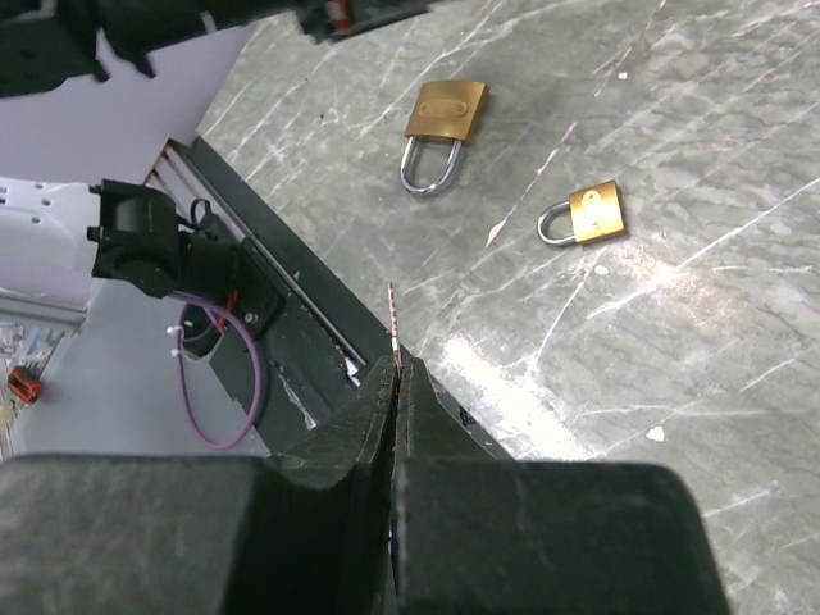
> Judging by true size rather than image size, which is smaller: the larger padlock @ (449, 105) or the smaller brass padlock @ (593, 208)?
The smaller brass padlock.
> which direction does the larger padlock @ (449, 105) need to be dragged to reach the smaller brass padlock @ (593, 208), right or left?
Right.
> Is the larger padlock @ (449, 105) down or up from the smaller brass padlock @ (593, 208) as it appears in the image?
Up.
